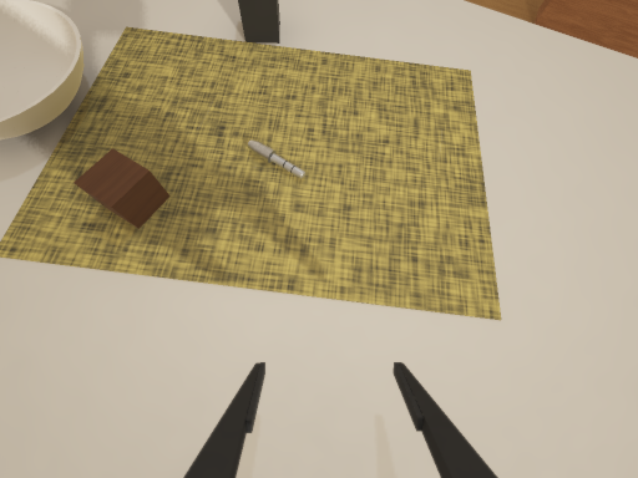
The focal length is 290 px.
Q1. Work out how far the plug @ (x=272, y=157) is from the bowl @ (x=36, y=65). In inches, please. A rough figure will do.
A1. About 9 inches.

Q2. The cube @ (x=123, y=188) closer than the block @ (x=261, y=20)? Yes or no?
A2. Yes.

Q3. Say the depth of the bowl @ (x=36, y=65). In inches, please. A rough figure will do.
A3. About 10 inches.

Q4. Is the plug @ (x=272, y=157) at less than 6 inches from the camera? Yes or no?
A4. No.

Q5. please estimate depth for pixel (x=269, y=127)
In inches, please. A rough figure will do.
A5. About 10 inches.

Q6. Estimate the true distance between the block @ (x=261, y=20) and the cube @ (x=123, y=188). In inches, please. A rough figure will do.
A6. About 8 inches.

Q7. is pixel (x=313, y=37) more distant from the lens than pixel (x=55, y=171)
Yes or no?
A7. Yes.

